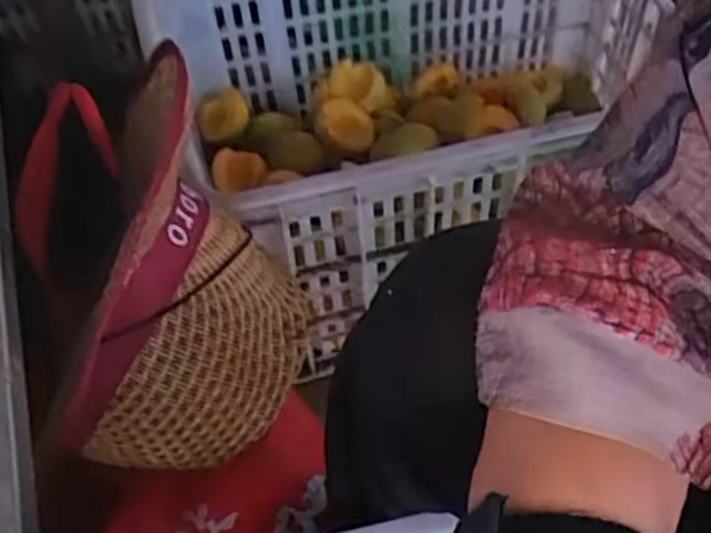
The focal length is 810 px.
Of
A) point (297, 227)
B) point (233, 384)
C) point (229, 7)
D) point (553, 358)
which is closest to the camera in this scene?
point (553, 358)

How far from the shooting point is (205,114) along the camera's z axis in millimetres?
996

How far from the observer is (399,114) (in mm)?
936

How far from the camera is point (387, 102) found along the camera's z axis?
3.219ft

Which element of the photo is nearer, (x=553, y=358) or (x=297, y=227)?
(x=553, y=358)

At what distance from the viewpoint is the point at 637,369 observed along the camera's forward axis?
0.755ft

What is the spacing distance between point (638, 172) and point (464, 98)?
0.701 meters

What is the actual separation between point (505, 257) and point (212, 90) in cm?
76.0

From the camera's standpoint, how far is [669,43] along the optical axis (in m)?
0.258

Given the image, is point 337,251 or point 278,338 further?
point 337,251

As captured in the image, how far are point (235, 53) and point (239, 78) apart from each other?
0.122 feet

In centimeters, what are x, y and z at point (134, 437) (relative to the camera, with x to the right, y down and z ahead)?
(-13.5, 10.7, 51.9)

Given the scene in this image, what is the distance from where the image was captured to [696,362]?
0.768 feet

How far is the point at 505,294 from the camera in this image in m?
0.258

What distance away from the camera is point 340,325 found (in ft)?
2.608

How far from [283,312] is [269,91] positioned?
0.521 meters

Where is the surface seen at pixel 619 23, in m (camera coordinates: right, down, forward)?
(0.311, -0.283, 0.950)

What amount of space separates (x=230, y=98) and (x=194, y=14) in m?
0.122

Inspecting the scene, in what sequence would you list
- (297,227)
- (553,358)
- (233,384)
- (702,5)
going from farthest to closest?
(297,227) → (233,384) → (702,5) → (553,358)

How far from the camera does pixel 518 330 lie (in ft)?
0.820

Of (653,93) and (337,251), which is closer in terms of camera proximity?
(653,93)

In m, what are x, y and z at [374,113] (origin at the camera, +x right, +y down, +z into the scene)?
(0.026, -0.169, 0.940)

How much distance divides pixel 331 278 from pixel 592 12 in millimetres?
494
